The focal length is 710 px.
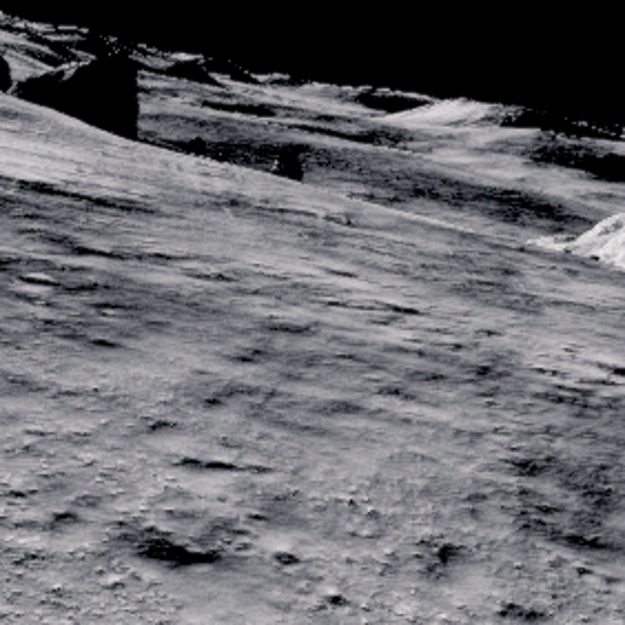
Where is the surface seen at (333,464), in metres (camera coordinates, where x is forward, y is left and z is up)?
(10.74, -0.22, -2.20)

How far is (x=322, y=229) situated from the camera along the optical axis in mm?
28660

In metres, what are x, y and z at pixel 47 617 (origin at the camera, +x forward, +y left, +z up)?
(6.22, 2.41, -2.76)

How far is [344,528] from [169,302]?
7.80 metres

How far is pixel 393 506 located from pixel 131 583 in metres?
4.21

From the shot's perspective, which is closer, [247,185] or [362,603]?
[362,603]

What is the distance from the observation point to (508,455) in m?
12.9

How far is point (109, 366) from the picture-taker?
37.9ft

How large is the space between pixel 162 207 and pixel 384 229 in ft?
35.2

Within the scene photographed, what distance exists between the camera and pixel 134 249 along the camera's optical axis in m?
18.9

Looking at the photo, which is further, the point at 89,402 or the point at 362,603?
the point at 89,402

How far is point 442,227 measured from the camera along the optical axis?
3648cm

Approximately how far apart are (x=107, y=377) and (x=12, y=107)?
3923 centimetres

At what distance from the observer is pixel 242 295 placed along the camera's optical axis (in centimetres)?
1750

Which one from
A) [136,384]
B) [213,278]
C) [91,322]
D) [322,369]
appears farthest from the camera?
[213,278]

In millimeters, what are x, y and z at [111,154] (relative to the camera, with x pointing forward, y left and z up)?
(34243, 10169, 8026)

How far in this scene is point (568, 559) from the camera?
10.2 meters

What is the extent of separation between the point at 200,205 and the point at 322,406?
16.6 meters

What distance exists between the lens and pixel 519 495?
1161 cm

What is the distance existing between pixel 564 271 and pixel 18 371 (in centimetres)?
2672

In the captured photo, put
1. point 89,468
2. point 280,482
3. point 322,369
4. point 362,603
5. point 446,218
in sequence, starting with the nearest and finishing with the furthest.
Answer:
point 362,603 < point 89,468 < point 280,482 < point 322,369 < point 446,218

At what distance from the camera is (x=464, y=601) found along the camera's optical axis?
28.2 feet
